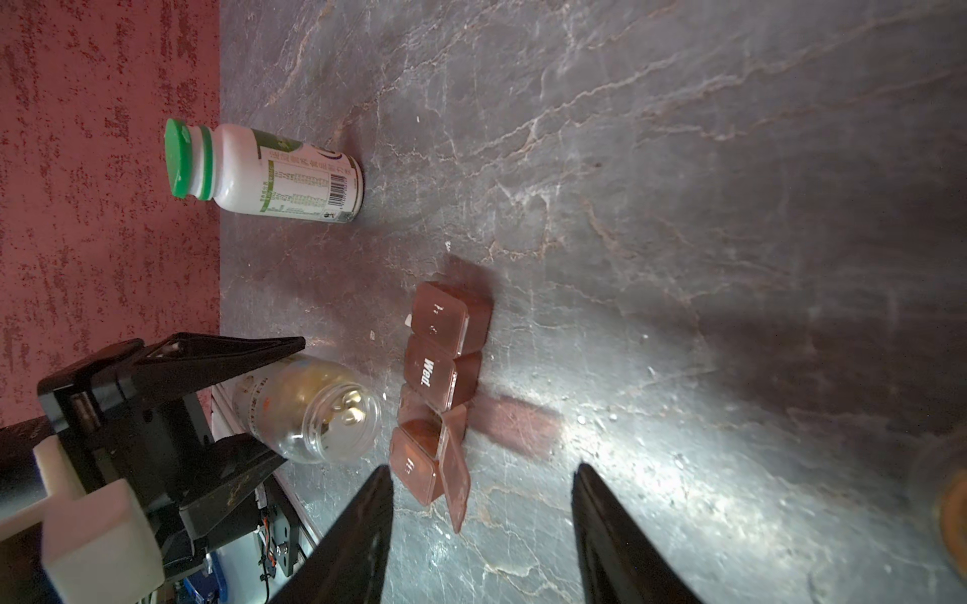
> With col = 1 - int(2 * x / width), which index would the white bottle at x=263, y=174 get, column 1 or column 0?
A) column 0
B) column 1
B
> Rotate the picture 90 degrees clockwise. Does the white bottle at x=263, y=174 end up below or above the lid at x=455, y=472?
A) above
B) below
A
